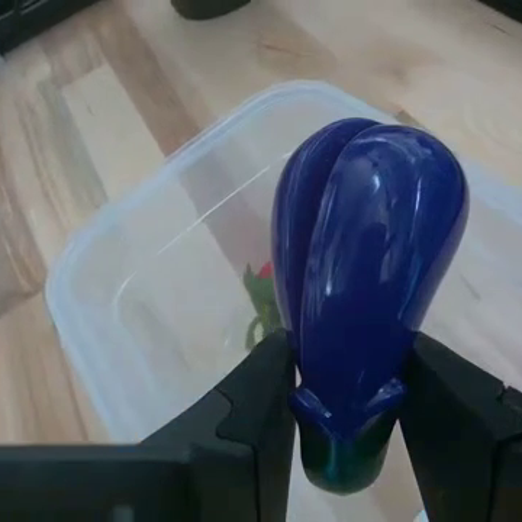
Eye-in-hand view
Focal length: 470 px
> Looking at the picture, what's the actual width of the dark blue eggplant at (373, 189) (m)?
I'd estimate 0.028m.
> What's the span of the dark blue eggplant at (373, 189) along its longest direction (m)?
Around 0.057m long.
> How far does the dark blue eggplant at (373, 189) lie from the point of view of this shot (m)?
0.081m from the camera.
